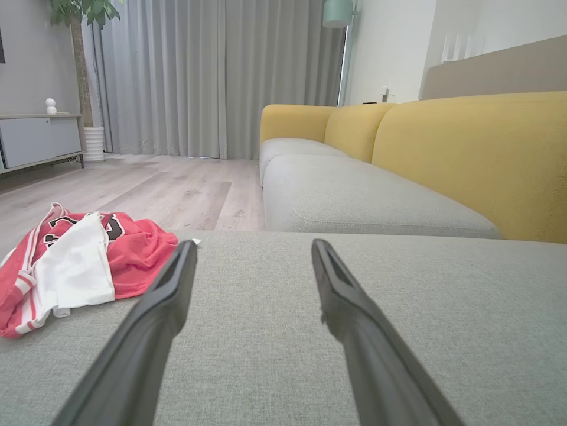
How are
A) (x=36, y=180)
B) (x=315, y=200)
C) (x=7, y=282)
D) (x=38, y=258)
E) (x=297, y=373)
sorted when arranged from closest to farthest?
(x=297, y=373)
(x=7, y=282)
(x=38, y=258)
(x=315, y=200)
(x=36, y=180)

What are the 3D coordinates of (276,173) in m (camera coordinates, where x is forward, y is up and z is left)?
(1.294, 0.173, 0.035)

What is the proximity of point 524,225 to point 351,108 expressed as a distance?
176.9cm

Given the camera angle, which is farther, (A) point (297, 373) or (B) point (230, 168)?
(B) point (230, 168)

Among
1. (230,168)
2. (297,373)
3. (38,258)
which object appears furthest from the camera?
(230,168)

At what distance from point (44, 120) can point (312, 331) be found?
2687 millimetres

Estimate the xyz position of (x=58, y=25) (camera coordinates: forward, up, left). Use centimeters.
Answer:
(257.9, 184.1, 217.7)

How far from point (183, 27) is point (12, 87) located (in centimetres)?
193.2

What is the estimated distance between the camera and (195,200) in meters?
1.902

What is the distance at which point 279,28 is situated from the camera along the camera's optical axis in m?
3.408

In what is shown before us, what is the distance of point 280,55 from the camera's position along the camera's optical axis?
349.0 cm

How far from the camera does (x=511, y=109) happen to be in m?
0.871

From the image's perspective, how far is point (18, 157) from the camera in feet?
5.880

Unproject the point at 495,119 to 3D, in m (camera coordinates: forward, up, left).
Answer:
(0.908, 0.275, -0.620)

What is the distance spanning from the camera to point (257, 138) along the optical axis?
3.738 meters

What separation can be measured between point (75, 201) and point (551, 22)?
8.574ft

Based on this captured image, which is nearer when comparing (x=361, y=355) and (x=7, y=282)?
(x=361, y=355)

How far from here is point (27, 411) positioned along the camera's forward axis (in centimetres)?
16.9

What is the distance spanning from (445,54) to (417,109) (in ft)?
2.439

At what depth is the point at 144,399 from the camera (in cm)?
5.6

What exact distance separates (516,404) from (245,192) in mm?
2059

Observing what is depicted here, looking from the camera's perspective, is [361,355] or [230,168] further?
[230,168]

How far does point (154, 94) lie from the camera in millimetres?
3429
